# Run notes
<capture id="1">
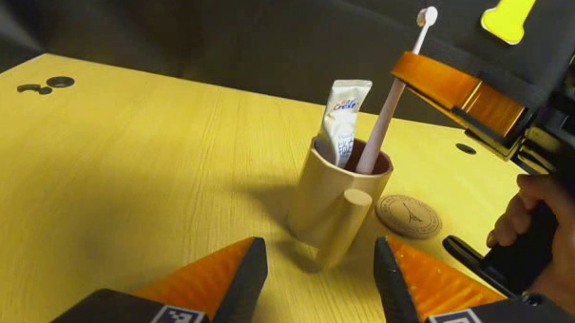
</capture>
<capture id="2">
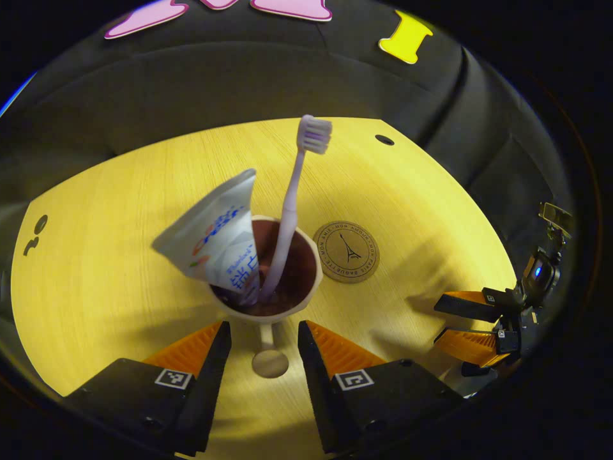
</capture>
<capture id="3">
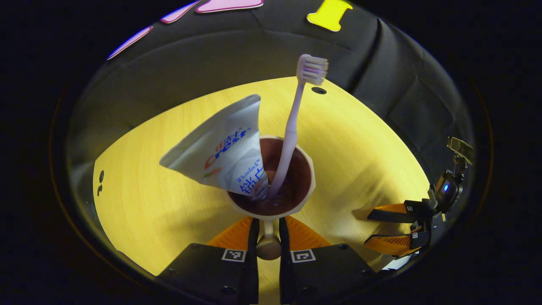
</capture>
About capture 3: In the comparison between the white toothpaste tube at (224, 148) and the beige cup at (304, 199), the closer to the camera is the white toothpaste tube.
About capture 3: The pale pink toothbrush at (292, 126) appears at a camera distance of 10.5 centimetres.
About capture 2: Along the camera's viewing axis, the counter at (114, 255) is 16.9 centimetres out.
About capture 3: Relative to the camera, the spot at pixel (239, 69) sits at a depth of 30.4 centimetres.
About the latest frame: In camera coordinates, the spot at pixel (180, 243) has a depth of 13.8 centimetres.
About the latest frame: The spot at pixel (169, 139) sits 24.8 centimetres from the camera.
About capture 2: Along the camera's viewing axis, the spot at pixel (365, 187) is 31.9 centimetres out.
